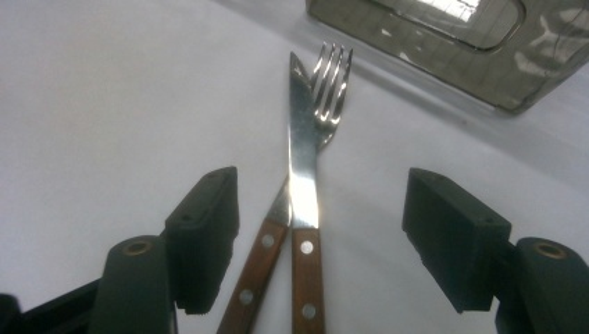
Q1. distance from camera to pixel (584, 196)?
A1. 0.152 meters

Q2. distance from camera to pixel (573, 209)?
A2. 0.150 meters

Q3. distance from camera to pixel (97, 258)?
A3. 0.158 meters

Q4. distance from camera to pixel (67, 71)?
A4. 0.204 meters

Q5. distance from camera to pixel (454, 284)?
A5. 0.075 meters

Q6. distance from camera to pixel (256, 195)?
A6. 0.164 meters

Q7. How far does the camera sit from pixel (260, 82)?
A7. 0.190 meters

